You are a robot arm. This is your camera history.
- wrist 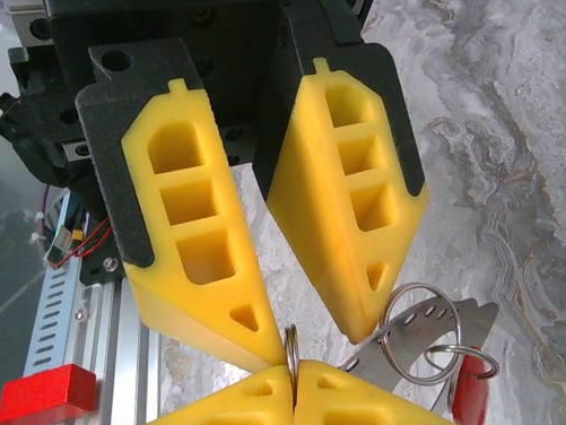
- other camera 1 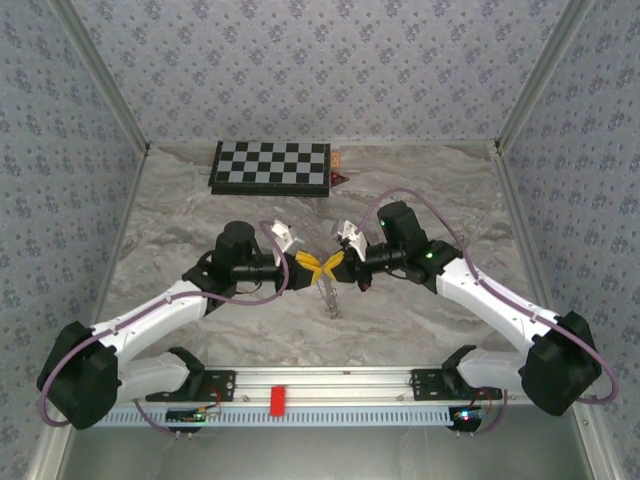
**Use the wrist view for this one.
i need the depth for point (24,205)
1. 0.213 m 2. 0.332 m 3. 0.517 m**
3. 0.517 m

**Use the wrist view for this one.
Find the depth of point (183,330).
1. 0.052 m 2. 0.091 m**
2. 0.091 m

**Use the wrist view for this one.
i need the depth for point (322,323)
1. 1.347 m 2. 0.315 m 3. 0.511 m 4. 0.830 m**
2. 0.315 m

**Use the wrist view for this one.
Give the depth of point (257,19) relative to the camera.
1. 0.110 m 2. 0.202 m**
1. 0.110 m

